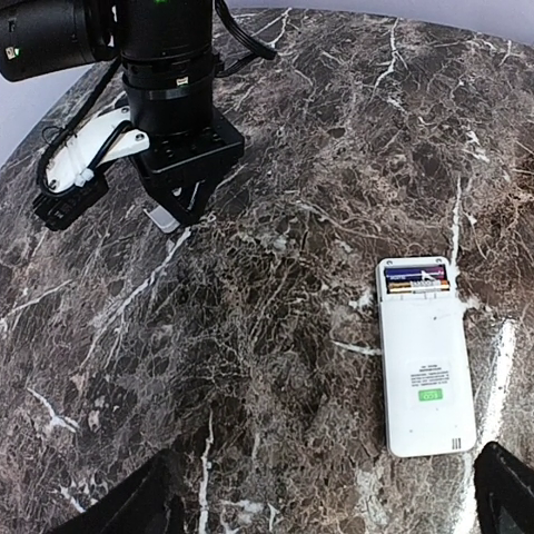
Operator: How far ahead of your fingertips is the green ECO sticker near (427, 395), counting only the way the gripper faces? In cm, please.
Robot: 10.6 centimetres
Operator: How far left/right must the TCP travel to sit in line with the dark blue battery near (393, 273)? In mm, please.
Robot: Right: 47 millimetres
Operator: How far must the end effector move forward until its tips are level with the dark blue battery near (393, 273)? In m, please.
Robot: 0.178 metres
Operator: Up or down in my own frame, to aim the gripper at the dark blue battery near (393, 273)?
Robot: Down
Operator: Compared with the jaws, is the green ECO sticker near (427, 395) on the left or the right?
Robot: Right
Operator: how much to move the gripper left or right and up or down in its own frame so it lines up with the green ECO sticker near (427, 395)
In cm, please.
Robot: Right: 6.2 centimetres and down: 7.2 centimetres
